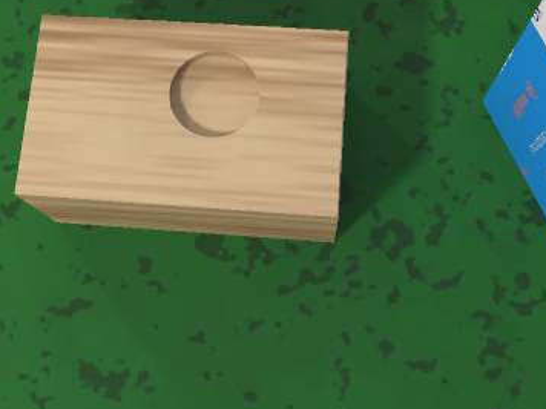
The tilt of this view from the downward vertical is 11°.
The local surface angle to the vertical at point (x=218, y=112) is 90°.
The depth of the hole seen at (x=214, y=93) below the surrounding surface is 0.5 cm.
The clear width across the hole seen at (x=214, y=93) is 3.2 cm.
